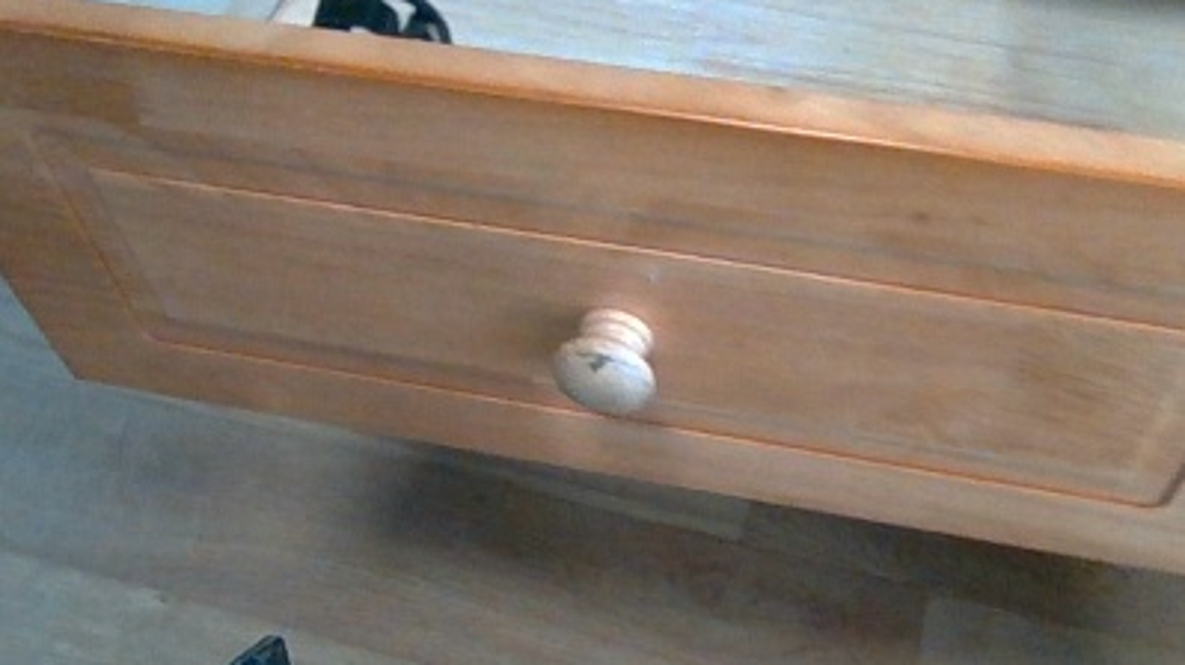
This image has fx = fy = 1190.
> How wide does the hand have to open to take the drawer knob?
2.2 centimetres
